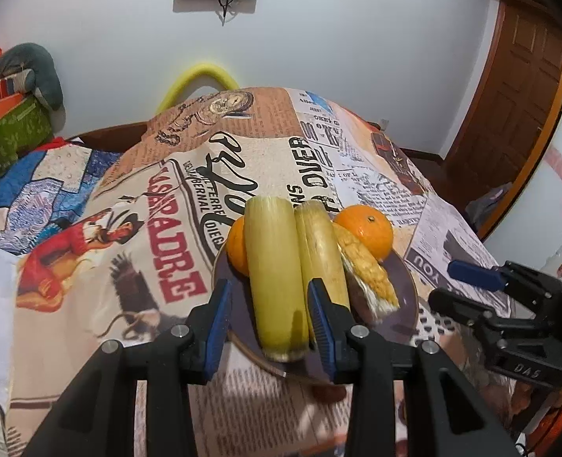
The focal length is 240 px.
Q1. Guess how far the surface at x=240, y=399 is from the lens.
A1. 137 millimetres

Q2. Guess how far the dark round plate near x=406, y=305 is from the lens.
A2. 202 millimetres

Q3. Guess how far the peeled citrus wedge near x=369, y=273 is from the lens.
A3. 174 millimetres

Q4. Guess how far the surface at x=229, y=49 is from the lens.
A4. 988 millimetres

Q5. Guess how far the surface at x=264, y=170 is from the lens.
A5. 352 millimetres

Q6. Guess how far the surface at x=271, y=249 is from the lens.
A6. 158 millimetres

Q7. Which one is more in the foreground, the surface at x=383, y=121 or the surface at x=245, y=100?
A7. The surface at x=245, y=100

